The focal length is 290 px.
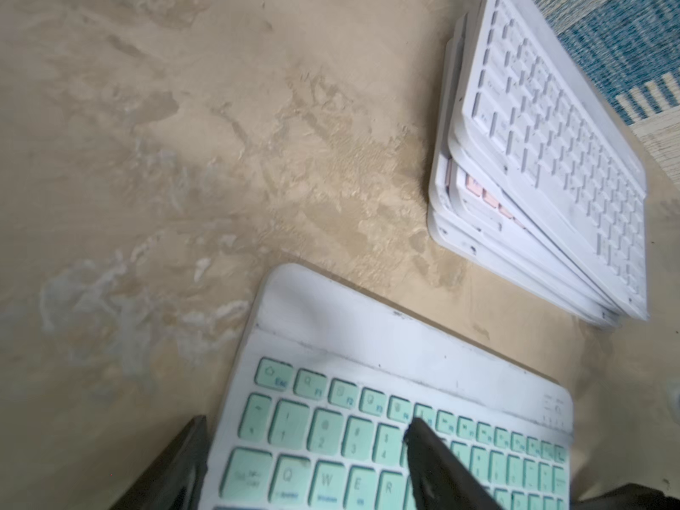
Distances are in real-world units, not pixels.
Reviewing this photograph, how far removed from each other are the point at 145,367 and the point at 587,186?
292 mm

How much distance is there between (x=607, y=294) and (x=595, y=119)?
0.14 metres

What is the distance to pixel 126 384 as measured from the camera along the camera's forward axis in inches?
3.23

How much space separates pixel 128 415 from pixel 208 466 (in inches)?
1.17

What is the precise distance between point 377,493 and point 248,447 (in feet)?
0.20

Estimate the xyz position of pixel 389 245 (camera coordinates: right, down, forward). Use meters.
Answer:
(0.023, -0.004, 0.144)

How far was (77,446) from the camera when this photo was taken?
0.245 ft

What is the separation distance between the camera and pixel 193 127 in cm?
9.9

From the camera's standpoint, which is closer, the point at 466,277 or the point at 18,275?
the point at 18,275

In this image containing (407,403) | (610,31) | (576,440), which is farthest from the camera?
(610,31)

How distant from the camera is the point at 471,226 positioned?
173mm

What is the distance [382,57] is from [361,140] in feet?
0.17

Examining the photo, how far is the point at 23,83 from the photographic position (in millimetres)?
74

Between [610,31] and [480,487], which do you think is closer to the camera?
[480,487]

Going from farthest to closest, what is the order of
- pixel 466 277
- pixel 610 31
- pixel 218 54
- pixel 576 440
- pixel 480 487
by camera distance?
1. pixel 610 31
2. pixel 576 440
3. pixel 466 277
4. pixel 218 54
5. pixel 480 487

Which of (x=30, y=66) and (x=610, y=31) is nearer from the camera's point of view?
(x=30, y=66)

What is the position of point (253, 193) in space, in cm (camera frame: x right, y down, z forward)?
(-3.5, -2.3, 10.9)

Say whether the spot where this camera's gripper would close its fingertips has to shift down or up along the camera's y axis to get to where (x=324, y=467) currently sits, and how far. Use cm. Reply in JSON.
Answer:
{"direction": "down", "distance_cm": 2.9}

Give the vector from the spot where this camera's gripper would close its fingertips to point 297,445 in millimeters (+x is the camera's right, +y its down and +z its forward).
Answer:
(-7, 19, 11)

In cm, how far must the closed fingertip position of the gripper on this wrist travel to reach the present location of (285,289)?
4.1

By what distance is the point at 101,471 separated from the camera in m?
0.08

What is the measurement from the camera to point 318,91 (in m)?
0.13

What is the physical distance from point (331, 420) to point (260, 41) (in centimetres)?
15.0

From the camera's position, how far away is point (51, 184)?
7.6 centimetres

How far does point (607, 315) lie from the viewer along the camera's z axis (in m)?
0.27

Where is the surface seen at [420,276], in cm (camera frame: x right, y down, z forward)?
(4.1, 1.0, 15.3)

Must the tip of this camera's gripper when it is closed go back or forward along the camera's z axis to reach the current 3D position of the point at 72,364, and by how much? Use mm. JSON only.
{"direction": "back", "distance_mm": 20}
